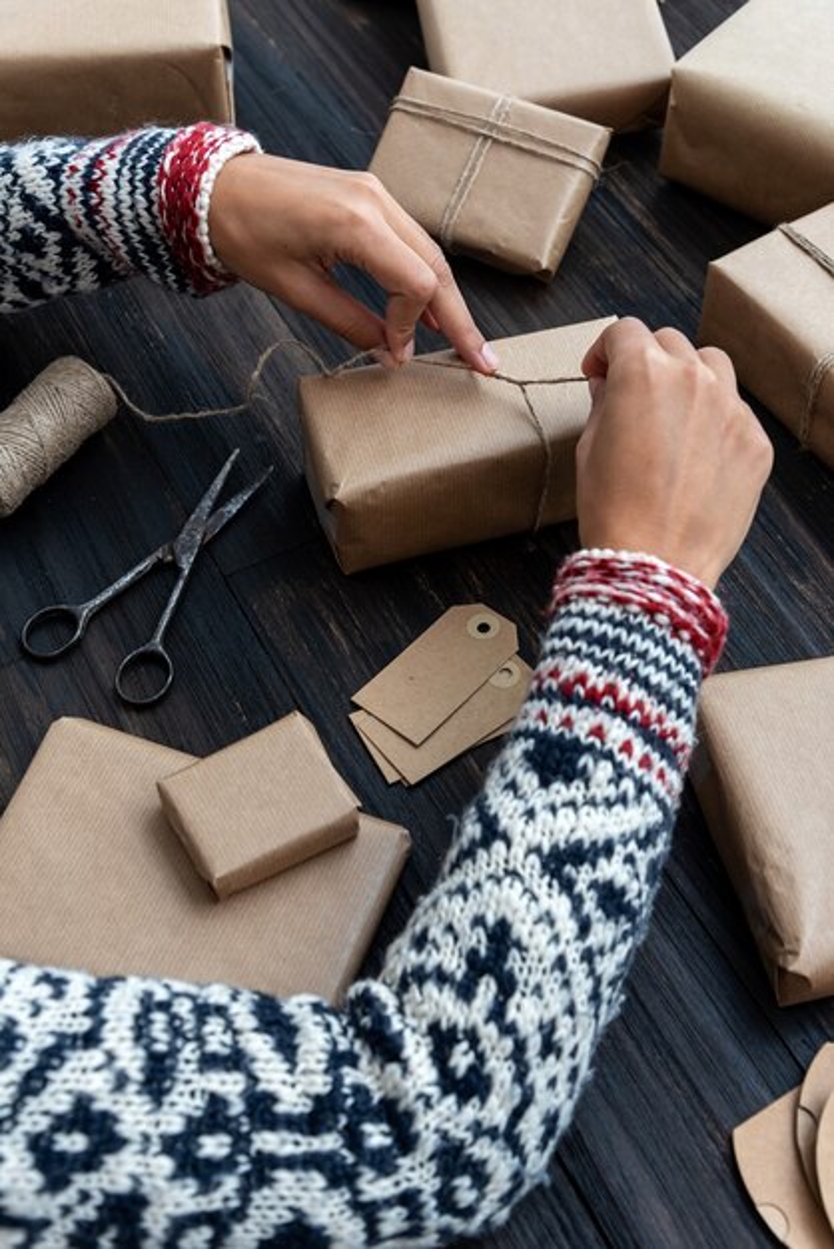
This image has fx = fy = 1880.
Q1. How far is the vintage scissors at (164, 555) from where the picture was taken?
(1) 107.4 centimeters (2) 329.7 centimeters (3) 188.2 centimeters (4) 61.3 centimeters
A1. (1)

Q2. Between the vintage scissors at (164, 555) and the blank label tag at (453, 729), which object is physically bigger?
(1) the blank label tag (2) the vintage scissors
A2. (2)

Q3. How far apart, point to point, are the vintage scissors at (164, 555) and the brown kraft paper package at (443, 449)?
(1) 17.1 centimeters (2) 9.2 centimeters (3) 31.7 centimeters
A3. (1)

